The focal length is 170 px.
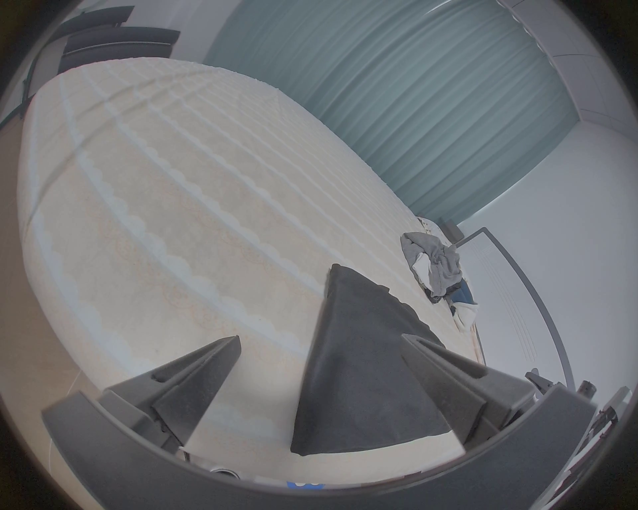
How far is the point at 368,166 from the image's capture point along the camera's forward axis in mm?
1147

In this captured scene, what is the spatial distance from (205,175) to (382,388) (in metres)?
0.326

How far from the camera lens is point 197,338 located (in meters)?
0.102

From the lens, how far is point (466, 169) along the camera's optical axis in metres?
1.137

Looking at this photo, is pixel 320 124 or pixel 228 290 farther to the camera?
pixel 320 124

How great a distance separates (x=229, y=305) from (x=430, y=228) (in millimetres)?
1399

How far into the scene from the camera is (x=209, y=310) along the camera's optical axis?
119mm

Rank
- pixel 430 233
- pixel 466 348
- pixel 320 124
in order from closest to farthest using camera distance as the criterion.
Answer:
1. pixel 466 348
2. pixel 320 124
3. pixel 430 233

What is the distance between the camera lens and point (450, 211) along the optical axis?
55.18 inches

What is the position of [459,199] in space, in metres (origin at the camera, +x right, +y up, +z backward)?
(1.352, 0.533, -1.306)

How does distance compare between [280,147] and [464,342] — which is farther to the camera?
[464,342]

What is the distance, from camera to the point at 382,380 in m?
0.157

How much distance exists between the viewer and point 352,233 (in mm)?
343

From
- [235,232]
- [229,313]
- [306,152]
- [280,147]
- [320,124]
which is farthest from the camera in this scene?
[320,124]

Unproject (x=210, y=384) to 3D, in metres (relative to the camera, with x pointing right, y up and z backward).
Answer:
(-0.051, -0.062, -0.062)

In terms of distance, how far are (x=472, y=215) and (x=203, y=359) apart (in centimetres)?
210.4

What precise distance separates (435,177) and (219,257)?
176.6cm

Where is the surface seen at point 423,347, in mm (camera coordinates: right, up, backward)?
(50, -44, -68)

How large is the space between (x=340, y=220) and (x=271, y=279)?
21.2 cm

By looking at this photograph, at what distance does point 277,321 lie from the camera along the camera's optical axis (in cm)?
15.2

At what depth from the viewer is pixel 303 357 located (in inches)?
5.75

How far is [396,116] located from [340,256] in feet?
5.065
